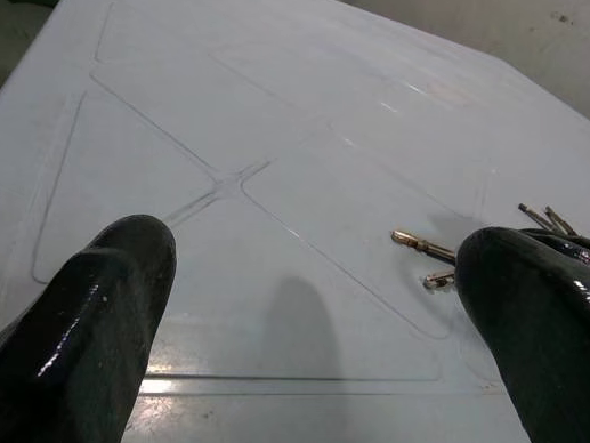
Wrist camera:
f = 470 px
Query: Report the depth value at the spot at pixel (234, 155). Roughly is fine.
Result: ~226 millimetres.
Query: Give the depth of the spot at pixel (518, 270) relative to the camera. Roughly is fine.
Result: ~84 millimetres.
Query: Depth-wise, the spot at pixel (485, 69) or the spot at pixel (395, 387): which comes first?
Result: The spot at pixel (395, 387).
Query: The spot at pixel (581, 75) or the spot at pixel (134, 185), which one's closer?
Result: The spot at pixel (134, 185).
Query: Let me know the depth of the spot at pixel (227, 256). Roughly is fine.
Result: ~165 millimetres.
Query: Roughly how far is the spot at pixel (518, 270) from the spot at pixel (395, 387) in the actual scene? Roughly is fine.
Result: ~74 millimetres.
